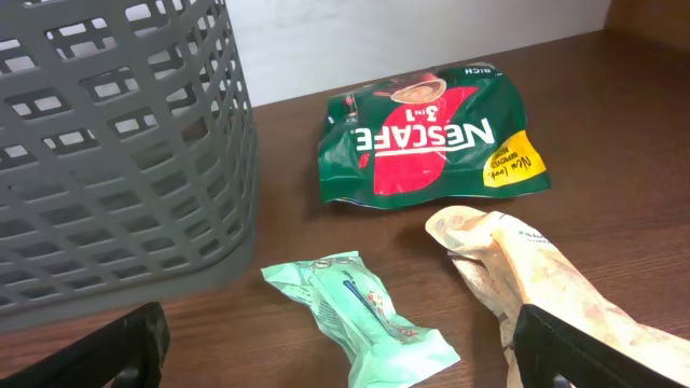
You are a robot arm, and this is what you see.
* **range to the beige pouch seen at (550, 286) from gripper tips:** 18 centimetres.
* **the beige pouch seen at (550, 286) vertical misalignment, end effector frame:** 7 centimetres down.
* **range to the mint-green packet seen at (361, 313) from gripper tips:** 13 centimetres.
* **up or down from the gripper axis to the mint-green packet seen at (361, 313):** Down.
